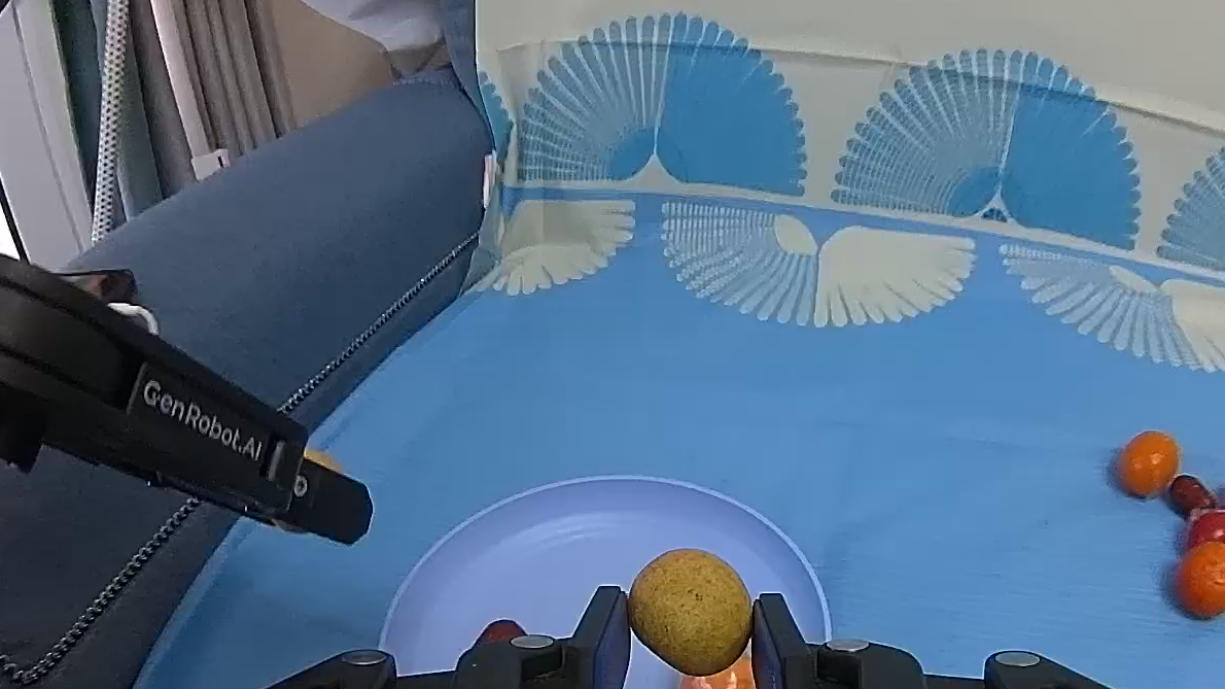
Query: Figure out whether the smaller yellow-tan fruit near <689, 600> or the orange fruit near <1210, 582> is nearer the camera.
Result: the smaller yellow-tan fruit
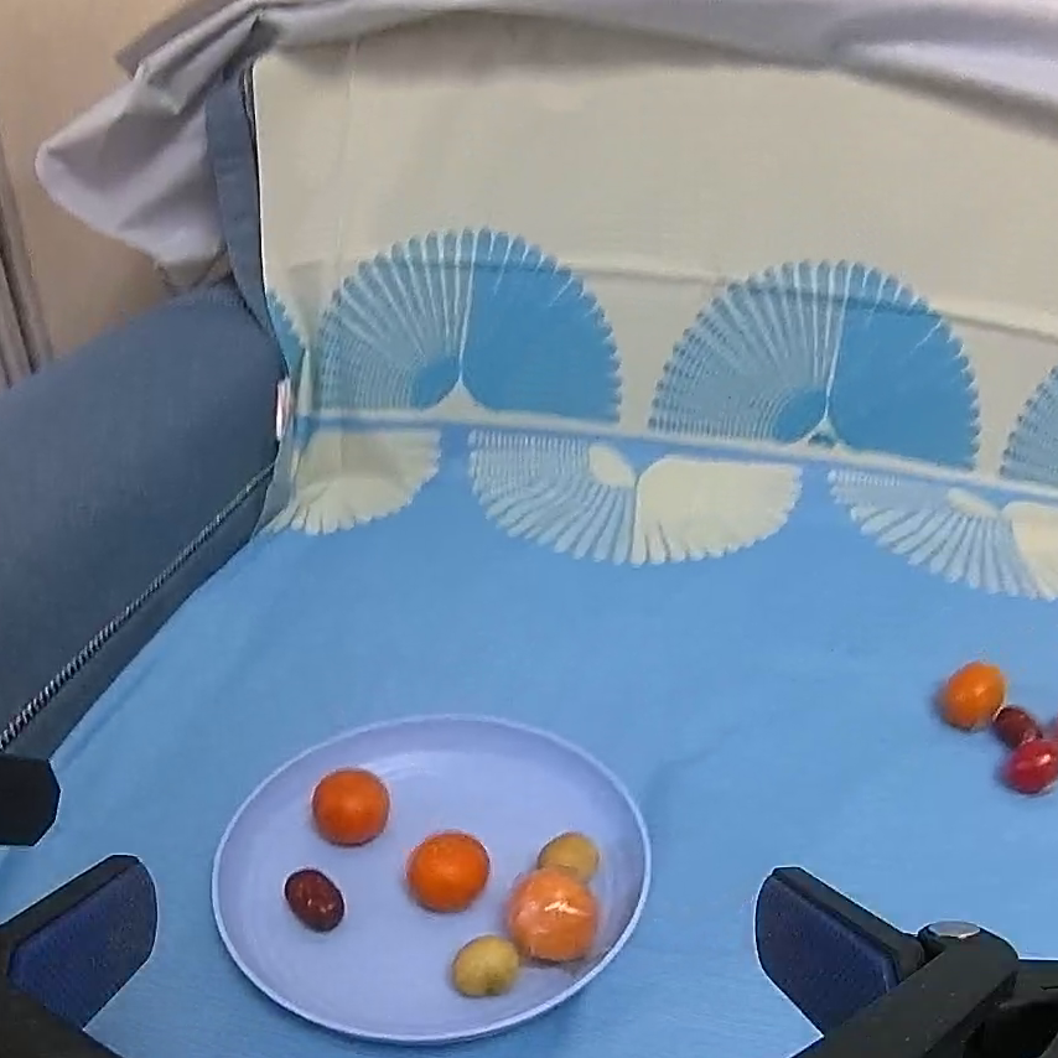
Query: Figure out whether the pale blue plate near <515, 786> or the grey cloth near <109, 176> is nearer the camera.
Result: the pale blue plate
